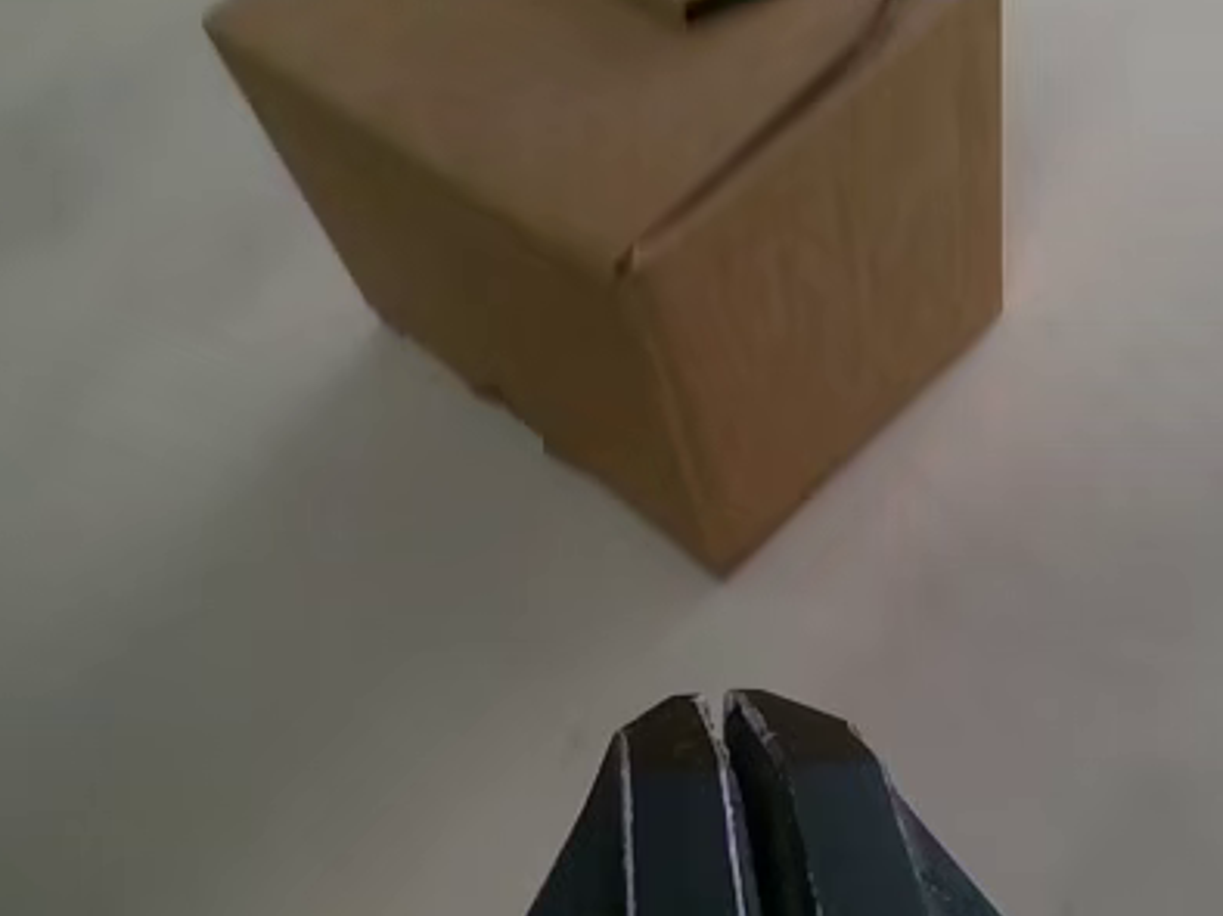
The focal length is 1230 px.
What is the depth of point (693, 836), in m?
0.07
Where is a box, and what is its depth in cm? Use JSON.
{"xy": [659, 159], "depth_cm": 14.3}
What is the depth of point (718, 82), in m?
0.15
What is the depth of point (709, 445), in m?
0.16
